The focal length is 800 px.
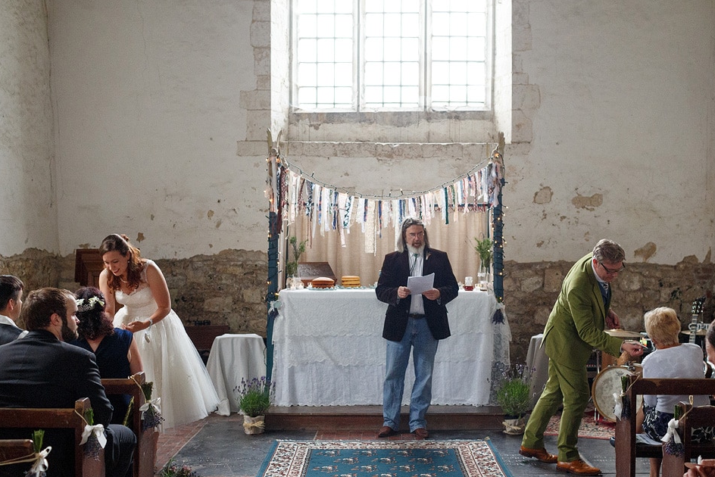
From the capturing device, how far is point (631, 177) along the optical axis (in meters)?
8.69

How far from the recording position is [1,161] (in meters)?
7.66

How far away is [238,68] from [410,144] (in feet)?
6.88

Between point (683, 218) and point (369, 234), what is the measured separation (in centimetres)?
358

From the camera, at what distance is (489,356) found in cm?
716

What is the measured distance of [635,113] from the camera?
870 cm

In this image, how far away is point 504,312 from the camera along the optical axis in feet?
24.6

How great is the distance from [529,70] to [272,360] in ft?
14.1

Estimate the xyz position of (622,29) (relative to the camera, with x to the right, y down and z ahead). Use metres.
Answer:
(2.92, -2.30, 8.69)

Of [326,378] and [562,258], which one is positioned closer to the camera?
[326,378]

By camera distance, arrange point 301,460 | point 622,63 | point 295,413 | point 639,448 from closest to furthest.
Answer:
point 639,448, point 301,460, point 295,413, point 622,63

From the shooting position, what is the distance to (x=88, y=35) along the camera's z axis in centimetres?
882

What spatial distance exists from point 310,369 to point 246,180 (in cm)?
257

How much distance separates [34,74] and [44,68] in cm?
27

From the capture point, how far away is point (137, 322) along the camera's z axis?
6091 mm

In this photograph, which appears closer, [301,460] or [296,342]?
[301,460]

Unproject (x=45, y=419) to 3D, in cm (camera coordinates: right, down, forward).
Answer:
(-136, 79, 349)

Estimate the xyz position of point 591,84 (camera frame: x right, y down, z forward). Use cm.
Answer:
(259, -170, 872)

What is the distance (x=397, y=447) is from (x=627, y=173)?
4407mm

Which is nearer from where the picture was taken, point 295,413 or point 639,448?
point 639,448

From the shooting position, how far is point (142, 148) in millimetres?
8824

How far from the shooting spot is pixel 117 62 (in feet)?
29.0

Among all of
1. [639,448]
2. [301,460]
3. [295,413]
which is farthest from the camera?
[295,413]
